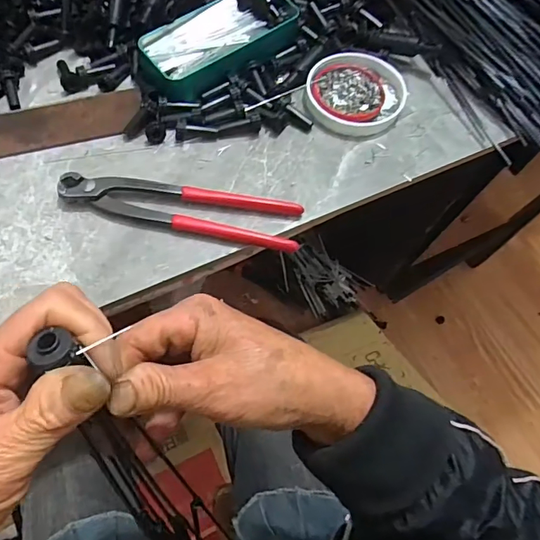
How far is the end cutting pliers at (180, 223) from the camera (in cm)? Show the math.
Opposite edges: (60, 198), (296, 242)
Actual span parallel to the image plane: about 20.0 cm
Apparent span = sqrt((296 - 60)^2 + (242 - 198)^2) = 240 px
Focal length: about 470 px
Distance = focal length * actual span / apparent span = 470 * 20.0 / 240 = 39.2 cm
